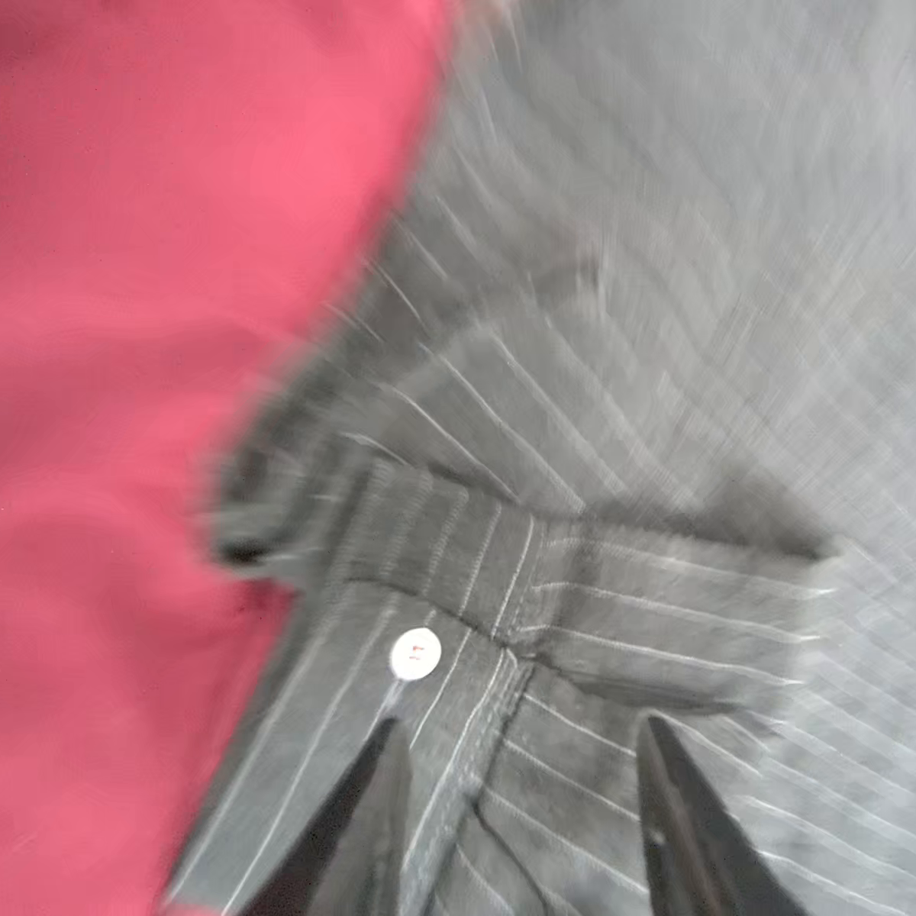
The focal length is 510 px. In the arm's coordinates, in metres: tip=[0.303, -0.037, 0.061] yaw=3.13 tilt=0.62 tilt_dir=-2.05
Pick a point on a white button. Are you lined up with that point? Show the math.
White button: at (416, 646)
Spot straight below the gripper: (468, 676)
Offset right in the picture: about -0.013 m
Offset up in the picture: about 0.009 m
Picture right, in the arm's axes = (cos(yaw), sin(yaw)) = (cos(3.13), sin(3.13)) = (-1.000, 0.012)
Picture up, in the arm's axes = (-sin(yaw), cos(yaw)) = (-0.012, -1.000)
Move = offset right * picture right + offset up * picture up = -0.013 * (-1.000, 0.012) + 0.009 * (-0.012, -1.000) = (0.013, -0.009) m
Goal = tip + move = (0.303, -0.037) + (0.013, -0.009) = (0.316, -0.046) m
Length of the move = sqrt(0.013^2 + (-0.009)^2) = 0.016 m
Lined up (within 0.02 m)? 0.016 < 0.02, so yes
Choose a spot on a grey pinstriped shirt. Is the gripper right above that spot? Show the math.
Grey pinstriped shirt: at (691, 437)
Spot straight below the gripper: (468, 676)
Offset right in the picture: about 0.073 m
Offset up in the picture: about 0.062 m
Picture right, in the arm's axes = (cos(yaw), sin(yaw)) = (cos(3.13), sin(3.13)) = (-1.000, 0.012)
Picture up, in the arm's axes = (-sin(yaw), cos(yaw)) = (-0.012, -1.000)
Move = offset right * picture right + offset up * picture up = 0.073 * (-1.000, 0.012) + 0.062 * (-0.012, -1.000) = (-0.074, -0.061) m
Goal = tip + move = (0.303, -0.037) + (-0.074, -0.061) = (0.229, -0.098) m
Length of the move = sqrt((-0.074)^2 + (-0.061)^2) = 0.096 m
Lined up (within 0.02 m)? 0.096 >= 0.02, so no
